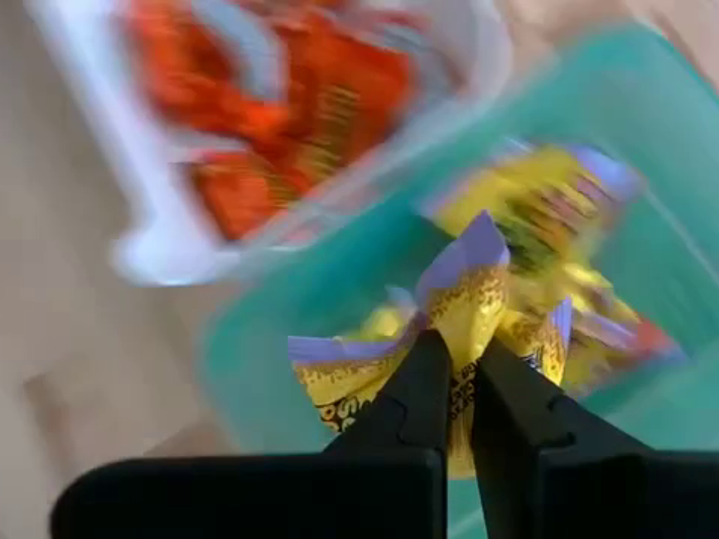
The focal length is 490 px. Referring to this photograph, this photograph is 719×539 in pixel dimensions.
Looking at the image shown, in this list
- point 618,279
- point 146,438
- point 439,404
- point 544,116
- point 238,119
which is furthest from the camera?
point 146,438

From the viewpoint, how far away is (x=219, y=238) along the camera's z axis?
0.731 ft

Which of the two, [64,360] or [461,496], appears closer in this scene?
[461,496]

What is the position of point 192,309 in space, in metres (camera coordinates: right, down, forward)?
(-0.081, 0.020, 0.250)

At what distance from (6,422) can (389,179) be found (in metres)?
0.245

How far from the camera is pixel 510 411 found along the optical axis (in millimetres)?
67

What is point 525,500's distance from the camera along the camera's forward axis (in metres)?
0.061

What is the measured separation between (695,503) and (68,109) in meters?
0.326

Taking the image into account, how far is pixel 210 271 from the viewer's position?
158 millimetres

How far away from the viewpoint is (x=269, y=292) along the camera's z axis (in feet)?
0.764

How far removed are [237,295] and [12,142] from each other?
0.528ft

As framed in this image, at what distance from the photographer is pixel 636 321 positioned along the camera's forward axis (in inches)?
6.95

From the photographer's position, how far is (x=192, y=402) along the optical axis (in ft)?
0.803

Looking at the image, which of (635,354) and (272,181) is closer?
(635,354)

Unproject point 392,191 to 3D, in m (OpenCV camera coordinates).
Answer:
(0.012, -0.027, 0.170)

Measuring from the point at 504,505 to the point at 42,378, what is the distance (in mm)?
270

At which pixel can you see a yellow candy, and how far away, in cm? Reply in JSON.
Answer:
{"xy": [457, 333], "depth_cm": 9.8}

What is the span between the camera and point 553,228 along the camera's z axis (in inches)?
6.96
